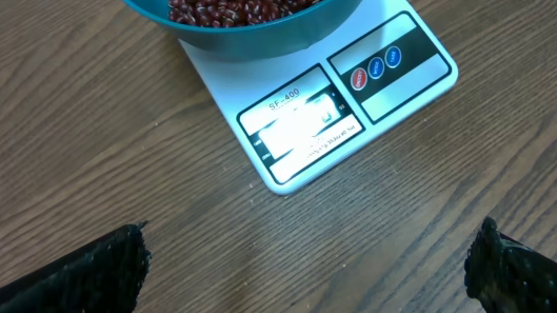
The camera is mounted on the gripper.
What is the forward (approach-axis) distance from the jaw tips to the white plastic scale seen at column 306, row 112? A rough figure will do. Something like 5 in.
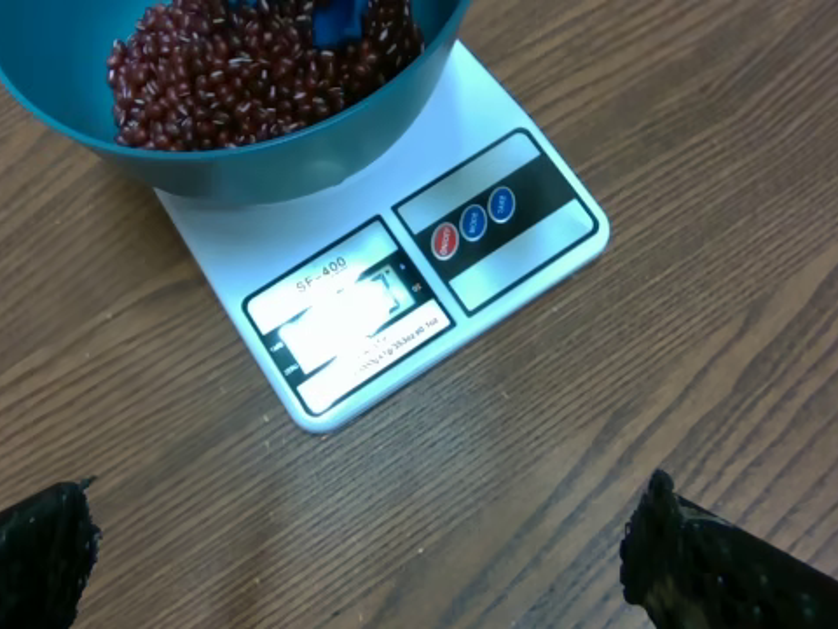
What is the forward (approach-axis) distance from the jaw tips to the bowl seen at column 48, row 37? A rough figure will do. Something like 6 in.
